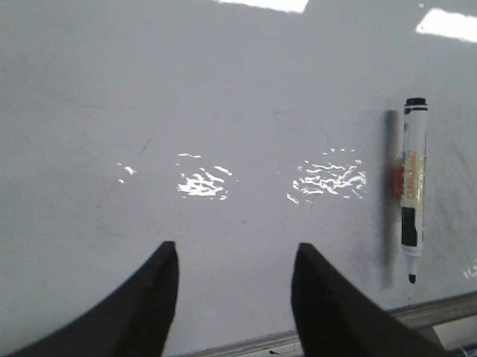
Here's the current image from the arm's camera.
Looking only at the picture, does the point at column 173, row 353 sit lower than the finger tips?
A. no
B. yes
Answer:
B
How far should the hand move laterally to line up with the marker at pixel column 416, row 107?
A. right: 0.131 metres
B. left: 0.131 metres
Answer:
A
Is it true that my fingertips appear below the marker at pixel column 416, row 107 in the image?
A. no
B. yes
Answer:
B
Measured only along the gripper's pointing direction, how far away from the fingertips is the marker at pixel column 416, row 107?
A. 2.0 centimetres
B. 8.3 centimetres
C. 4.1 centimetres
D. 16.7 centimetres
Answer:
D
